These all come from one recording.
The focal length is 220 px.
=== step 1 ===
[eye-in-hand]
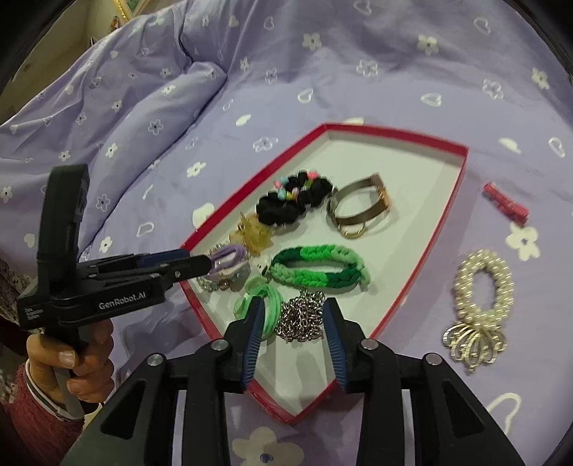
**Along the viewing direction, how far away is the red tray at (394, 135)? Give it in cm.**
The depth is 22.6cm.

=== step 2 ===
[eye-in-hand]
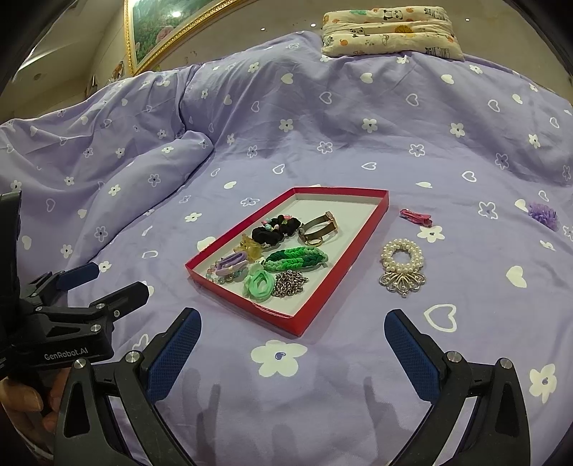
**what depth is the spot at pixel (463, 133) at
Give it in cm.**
Roughly 37.4cm from the viewpoint.

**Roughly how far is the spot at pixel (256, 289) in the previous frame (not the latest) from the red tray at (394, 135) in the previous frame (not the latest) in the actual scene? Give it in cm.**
23.6cm

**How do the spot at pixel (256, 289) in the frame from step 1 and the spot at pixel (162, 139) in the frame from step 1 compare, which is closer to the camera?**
The spot at pixel (256, 289) in the frame from step 1 sits closer.

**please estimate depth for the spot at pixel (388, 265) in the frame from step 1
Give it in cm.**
Looks like 15.7cm.

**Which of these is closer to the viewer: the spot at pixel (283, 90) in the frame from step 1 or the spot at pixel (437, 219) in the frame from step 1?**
It looks like the spot at pixel (437, 219) in the frame from step 1 is nearer.

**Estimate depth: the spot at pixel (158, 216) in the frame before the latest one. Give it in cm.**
It's roughly 32.6cm from the lens.

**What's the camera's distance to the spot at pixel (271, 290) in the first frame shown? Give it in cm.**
I'd say 17.2cm.

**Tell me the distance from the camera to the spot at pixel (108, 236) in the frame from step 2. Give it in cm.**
It's about 47.3cm away.

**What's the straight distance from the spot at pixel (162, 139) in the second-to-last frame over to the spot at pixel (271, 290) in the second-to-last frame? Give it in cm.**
Around 56.6cm.

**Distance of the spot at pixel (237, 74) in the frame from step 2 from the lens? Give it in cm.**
About 56.5cm.

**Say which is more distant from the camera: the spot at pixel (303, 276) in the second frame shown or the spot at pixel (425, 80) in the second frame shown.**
The spot at pixel (425, 80) in the second frame shown.

